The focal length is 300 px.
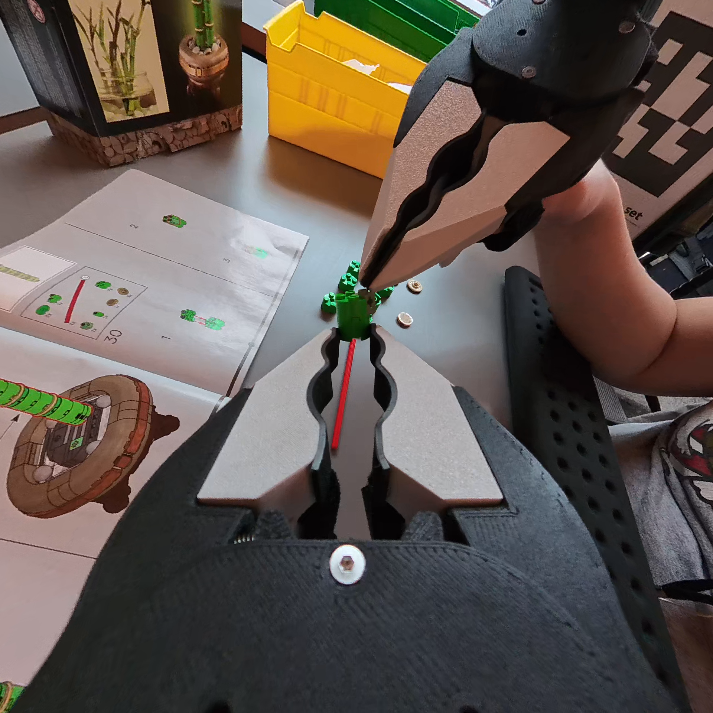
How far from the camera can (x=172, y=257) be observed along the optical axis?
24.4 cm

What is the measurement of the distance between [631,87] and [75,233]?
0.344m

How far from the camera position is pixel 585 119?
0.125 meters

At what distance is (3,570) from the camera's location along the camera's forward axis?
12.7 cm

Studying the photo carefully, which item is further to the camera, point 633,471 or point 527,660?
point 633,471

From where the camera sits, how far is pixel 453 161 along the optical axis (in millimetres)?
144

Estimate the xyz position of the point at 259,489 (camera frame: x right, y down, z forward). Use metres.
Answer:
(-0.021, 0.029, 0.066)

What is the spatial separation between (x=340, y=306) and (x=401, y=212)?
48 mm

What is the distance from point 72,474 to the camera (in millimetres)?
147

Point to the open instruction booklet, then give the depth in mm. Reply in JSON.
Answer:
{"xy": [154, 270], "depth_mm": 232}

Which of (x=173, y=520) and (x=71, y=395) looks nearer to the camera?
(x=173, y=520)

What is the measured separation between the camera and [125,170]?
0.281m

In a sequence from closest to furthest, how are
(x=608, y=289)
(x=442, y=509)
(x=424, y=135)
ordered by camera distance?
(x=442, y=509) → (x=424, y=135) → (x=608, y=289)

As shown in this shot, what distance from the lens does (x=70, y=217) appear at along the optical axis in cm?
23.3

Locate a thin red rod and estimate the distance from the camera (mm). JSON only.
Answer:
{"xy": [342, 397], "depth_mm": 221}

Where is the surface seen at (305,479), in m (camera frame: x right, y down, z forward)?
(-0.012, 0.029, 0.069)

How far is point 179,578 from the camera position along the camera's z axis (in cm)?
4.9

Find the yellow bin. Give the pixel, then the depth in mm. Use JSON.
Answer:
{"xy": [332, 108], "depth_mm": 369}

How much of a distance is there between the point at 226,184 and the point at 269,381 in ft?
1.025

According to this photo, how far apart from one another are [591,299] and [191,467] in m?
0.336
